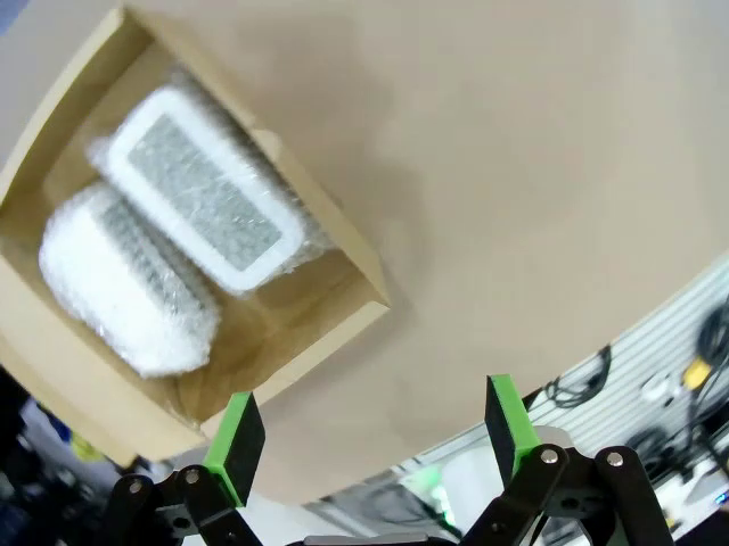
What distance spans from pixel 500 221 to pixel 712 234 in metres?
0.285

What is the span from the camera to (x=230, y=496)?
0.347ft

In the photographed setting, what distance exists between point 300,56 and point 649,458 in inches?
41.34

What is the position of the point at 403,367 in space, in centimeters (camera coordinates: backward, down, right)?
(-38.5, 8.3, 3.3)

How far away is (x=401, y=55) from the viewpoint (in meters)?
0.260

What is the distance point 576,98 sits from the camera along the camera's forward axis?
0.921 feet

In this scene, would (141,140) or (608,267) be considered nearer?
(141,140)

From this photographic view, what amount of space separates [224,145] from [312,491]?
1.367 ft

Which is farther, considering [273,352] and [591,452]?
[591,452]

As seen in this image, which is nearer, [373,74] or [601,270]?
[373,74]

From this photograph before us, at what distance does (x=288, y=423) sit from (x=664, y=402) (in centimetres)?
75.3

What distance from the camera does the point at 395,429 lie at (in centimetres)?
42.3

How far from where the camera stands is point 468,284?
1.148 ft

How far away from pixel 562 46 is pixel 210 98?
260 mm

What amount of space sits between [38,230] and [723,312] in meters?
0.979

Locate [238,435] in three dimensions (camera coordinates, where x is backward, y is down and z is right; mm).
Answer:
(-120, 49, -41)

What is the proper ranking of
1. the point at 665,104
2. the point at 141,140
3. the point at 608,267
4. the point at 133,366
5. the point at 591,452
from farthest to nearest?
the point at 591,452, the point at 608,267, the point at 665,104, the point at 133,366, the point at 141,140

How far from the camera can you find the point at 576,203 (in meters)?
0.323

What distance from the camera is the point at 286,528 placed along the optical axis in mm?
1578

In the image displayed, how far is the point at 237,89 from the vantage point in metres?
0.261

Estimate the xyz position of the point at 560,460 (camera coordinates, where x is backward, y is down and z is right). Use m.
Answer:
(-0.091, 0.046, 0.049)

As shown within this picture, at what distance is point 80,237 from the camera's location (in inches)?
8.49

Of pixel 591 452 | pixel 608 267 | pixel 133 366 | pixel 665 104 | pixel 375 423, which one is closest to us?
pixel 133 366
